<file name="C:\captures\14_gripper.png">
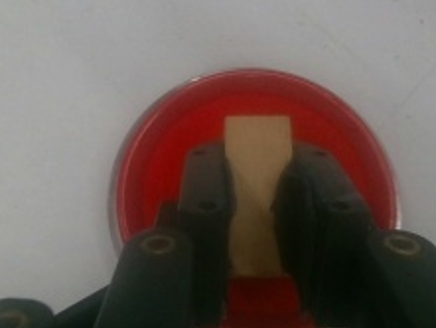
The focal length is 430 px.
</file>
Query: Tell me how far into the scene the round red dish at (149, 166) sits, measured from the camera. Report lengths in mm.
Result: 119 mm
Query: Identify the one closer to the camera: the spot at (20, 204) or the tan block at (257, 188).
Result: The tan block at (257, 188)
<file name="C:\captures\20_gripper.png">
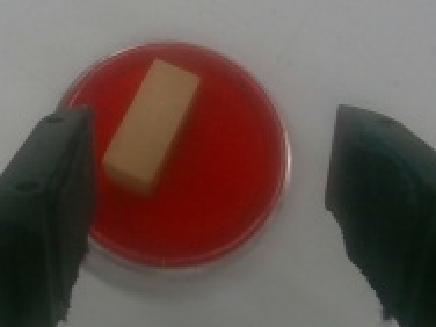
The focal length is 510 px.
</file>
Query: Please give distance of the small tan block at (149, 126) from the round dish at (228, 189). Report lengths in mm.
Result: 38 mm
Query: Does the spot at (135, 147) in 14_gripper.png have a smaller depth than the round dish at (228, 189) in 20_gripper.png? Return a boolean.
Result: True
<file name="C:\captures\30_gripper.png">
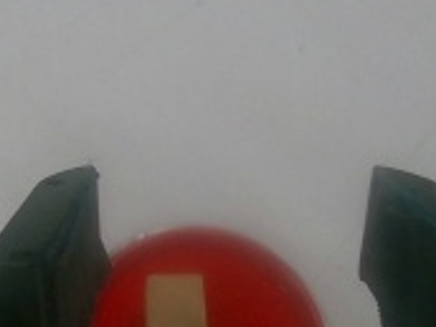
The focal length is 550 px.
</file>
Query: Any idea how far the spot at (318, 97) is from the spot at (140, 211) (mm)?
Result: 96 mm
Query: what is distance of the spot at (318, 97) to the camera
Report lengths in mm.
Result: 243 mm
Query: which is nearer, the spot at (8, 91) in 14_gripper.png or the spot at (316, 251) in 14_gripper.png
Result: The spot at (316, 251) in 14_gripper.png
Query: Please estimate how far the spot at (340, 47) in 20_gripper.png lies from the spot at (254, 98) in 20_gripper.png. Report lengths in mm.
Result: 51 mm
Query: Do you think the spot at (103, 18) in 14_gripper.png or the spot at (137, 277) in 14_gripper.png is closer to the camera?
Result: The spot at (137, 277) in 14_gripper.png
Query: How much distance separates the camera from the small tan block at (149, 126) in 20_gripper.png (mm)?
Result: 138 mm
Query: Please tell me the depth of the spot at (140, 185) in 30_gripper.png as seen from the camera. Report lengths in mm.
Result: 202 mm
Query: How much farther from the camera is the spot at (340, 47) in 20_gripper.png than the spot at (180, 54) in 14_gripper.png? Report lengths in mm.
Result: 53 mm
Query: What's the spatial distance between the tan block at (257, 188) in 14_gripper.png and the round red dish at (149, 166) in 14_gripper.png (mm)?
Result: 38 mm
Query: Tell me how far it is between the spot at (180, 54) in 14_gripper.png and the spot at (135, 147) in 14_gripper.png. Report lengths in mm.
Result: 44 mm
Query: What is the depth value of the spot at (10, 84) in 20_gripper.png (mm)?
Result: 174 mm
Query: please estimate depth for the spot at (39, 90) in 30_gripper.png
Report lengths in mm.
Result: 220 mm
